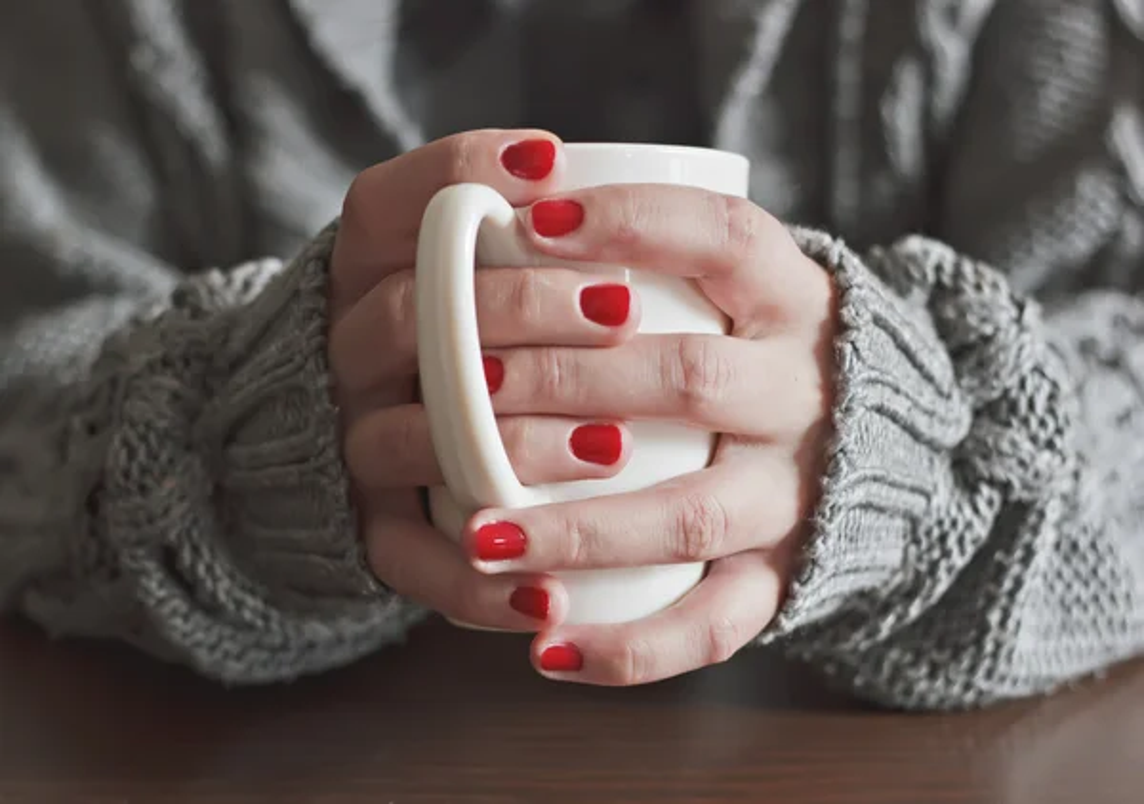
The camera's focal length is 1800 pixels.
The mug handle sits 360 millimetres from the camera.
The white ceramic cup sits 361 millimetres from the camera.
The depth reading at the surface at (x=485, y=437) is 363 millimetres.
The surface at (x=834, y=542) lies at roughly 423 millimetres from the camera.
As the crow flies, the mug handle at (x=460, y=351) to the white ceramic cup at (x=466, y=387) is 7 millimetres.
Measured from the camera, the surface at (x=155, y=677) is 515 millimetres away.
